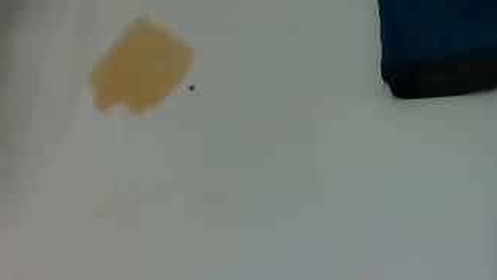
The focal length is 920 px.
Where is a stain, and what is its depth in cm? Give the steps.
Position in the image: (149, 61)
Edges: (108, 108), (171, 34)
Size in the image = √((171 − 108)² + (108 − 34)²) = 97 px
True size ≈ 6.5 cm
Distance = focal length × true size ÷ size in the image = 920 × 6.5 ÷ 97 = 61.6 cm
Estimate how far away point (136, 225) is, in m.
0.542
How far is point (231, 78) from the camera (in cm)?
59.1
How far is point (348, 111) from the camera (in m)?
0.567
